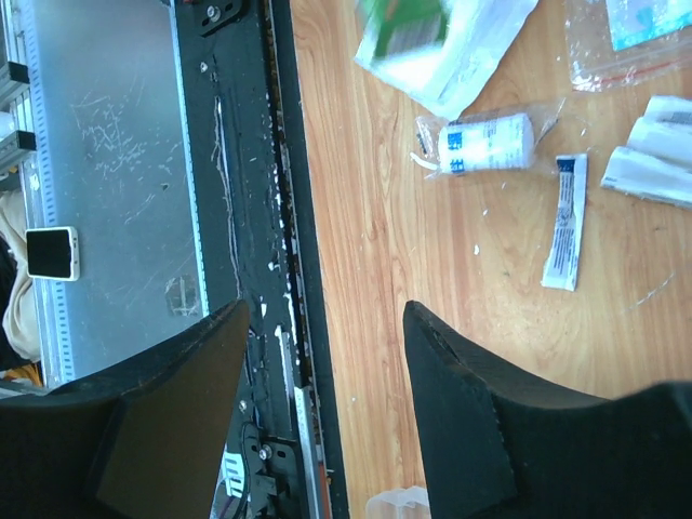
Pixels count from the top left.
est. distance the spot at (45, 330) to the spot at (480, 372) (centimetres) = 81.9
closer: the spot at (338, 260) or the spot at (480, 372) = spot at (480, 372)
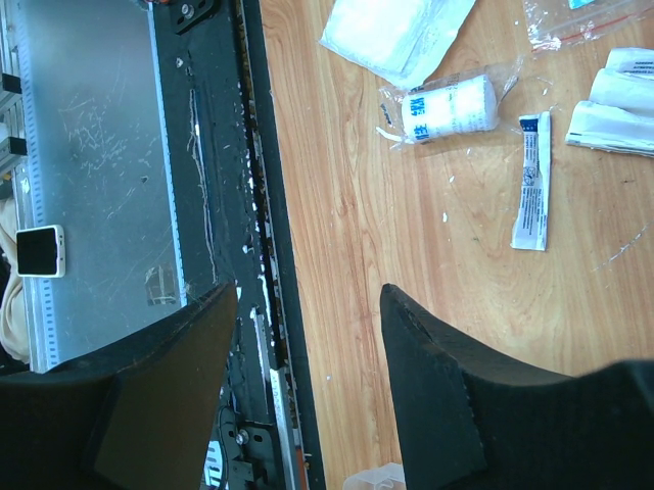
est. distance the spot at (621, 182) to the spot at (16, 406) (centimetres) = 27.0
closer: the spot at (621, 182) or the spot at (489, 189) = spot at (621, 182)
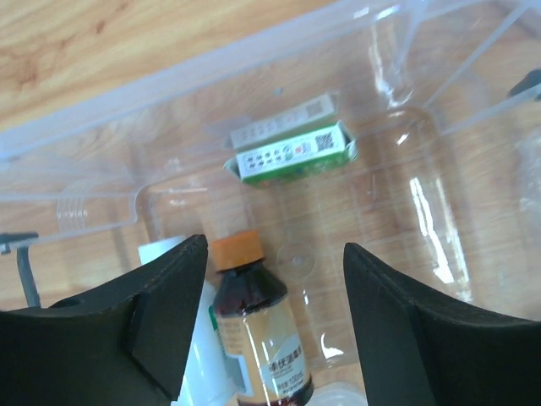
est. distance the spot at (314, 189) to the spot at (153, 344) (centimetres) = 13.9
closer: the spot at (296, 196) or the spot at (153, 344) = spot at (153, 344)
